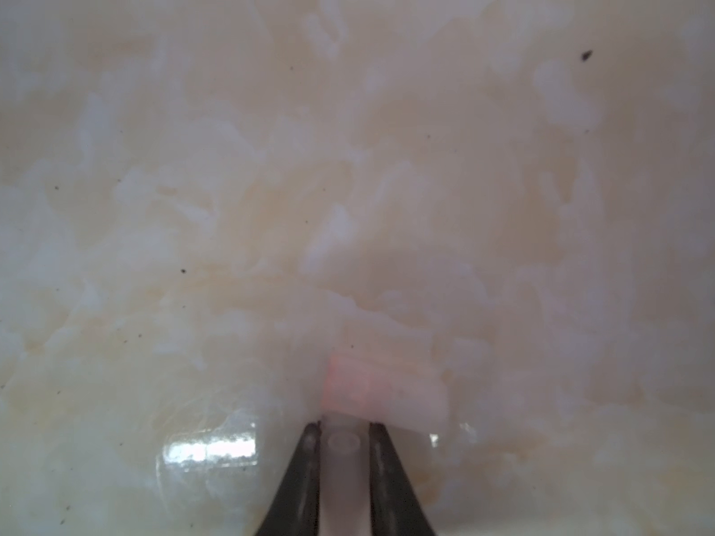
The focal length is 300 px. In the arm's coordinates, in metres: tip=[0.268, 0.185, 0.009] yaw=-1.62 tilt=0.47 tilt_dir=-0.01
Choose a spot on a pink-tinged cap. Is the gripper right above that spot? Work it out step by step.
Pink-tinged cap: pixel (380, 390)
Spot straight below the gripper: (339, 433)
Offset right in the picture ≈ 0.013 m
Offset up in the picture ≈ 0.014 m
Picture right, in the arm's axes = (cos(yaw), sin(yaw)) = (cos(-1.62), sin(-1.62)) = (-0.049, -0.999)
Picture up, in the arm's axes = (-sin(yaw), cos(yaw)) = (0.999, -0.049)
Move = offset right · picture right + offset up · picture up = 0.013 · (-0.049, -0.999) + 0.014 · (0.999, -0.049) = (0.013, -0.014) m
Target = tip + move = (0.268, 0.185) + (0.013, -0.014) = (0.281, 0.171) m
Distance to move = √(0.013² + (-0.014)²) = 0.019 m
Lined up (within 0.02 m)? 0.019 < 0.02, so yes
